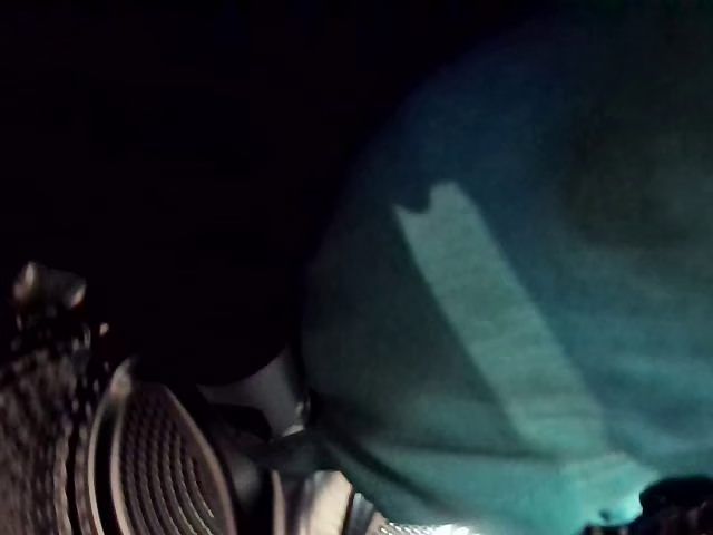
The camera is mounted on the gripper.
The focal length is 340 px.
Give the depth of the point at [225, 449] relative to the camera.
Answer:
Roughly 5.8 centimetres.
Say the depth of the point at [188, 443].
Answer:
Roughly 5.9 centimetres.
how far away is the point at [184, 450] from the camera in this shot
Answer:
Roughly 6.0 centimetres.
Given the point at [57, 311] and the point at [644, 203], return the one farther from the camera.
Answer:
The point at [57, 311].
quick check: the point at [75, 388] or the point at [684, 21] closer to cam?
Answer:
The point at [684, 21].
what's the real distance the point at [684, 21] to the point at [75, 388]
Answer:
Roughly 9.8 centimetres.
